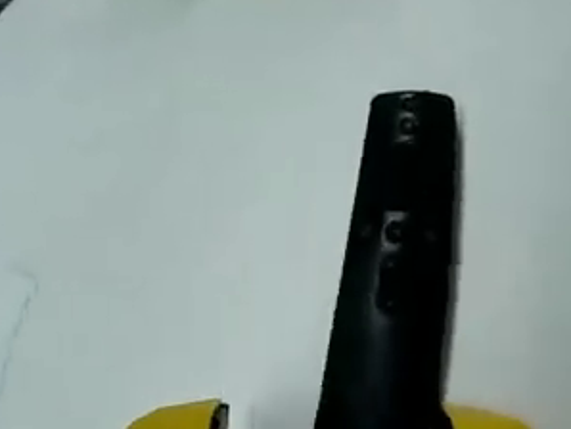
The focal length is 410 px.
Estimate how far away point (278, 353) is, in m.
0.148
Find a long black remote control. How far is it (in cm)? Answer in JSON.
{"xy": [378, 410], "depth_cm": 11.8}
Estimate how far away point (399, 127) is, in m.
0.163
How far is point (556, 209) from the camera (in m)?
0.150
